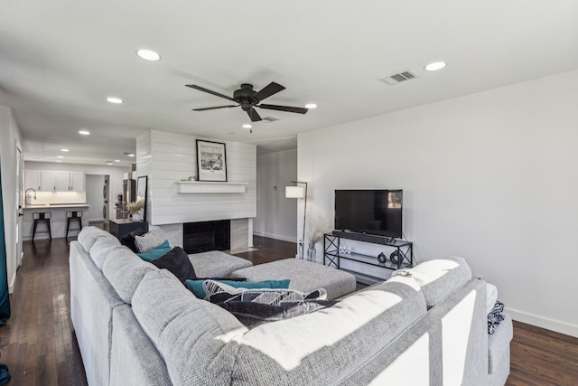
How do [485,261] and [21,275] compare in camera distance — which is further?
[21,275]

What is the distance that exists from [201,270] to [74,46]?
2.27 metres

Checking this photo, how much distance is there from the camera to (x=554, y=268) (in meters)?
2.79

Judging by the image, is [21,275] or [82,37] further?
[21,275]

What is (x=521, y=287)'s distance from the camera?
2.99 m

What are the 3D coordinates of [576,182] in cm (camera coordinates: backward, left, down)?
(-268, -273, -10)

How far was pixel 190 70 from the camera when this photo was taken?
104 inches

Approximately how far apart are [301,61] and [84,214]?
10217mm

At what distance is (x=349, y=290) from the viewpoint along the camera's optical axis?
289 centimetres

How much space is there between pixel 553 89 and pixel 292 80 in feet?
8.53

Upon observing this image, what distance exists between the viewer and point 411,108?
385cm

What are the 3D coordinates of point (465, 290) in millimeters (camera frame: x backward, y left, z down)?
(-1504, -941, 520)

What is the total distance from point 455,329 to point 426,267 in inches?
15.7

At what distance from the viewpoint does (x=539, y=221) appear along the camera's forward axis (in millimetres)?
2871

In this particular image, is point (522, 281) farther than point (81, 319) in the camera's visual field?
Yes

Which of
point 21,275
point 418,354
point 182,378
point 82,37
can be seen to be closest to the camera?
point 182,378

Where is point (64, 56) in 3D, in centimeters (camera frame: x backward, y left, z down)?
(-236, 188, -114)

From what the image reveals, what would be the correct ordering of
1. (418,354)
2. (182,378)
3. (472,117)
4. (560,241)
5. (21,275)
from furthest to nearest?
(21,275) > (472,117) > (560,241) > (418,354) > (182,378)

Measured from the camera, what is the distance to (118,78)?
279 centimetres

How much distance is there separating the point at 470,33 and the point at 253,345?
8.08 feet

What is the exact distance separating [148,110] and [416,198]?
3.86 m

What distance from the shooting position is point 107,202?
1066 cm

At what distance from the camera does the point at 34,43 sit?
215 cm
